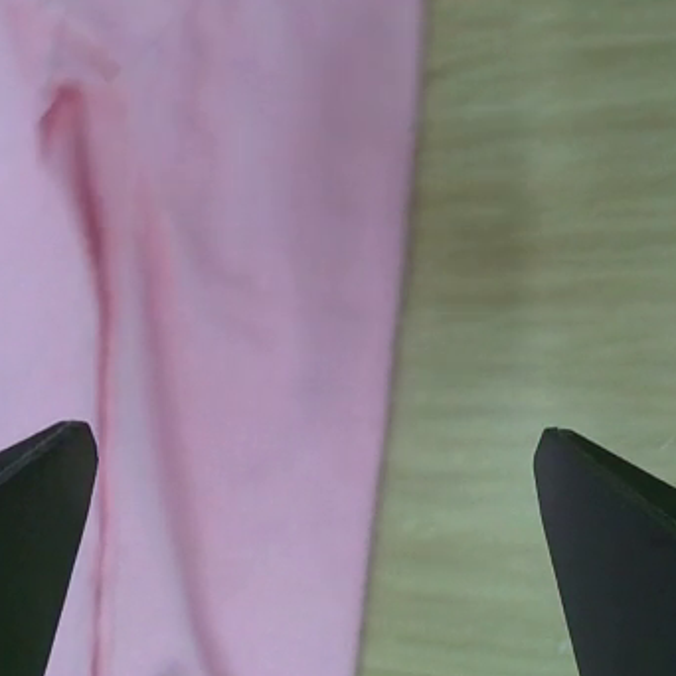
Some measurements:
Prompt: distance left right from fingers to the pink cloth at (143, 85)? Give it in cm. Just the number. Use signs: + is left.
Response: 6.4

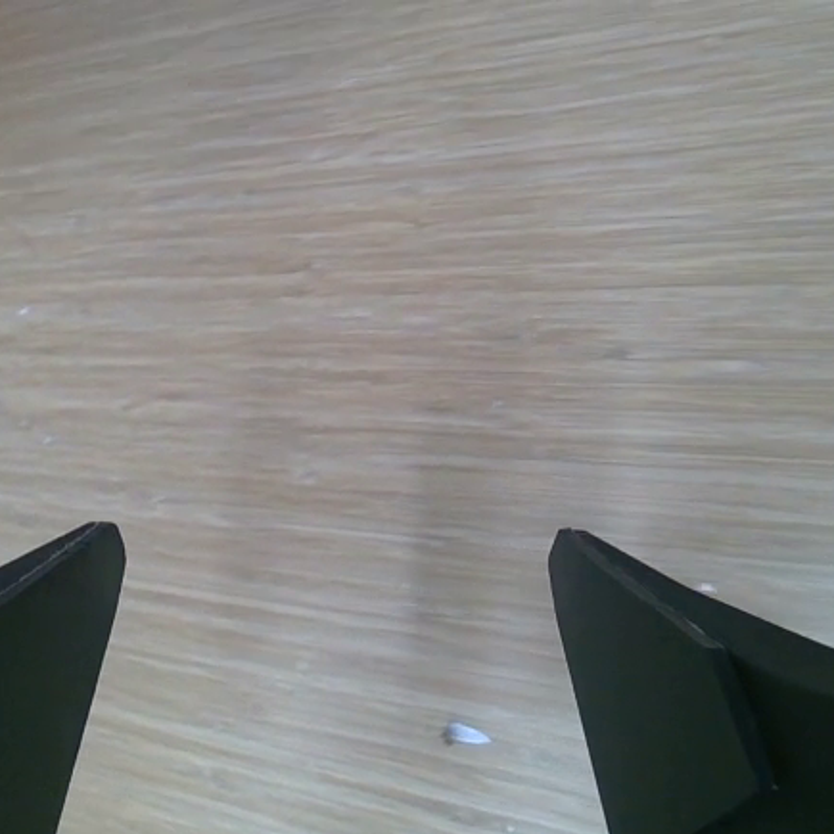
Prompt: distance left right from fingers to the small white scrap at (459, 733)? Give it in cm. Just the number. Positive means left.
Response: -4.7

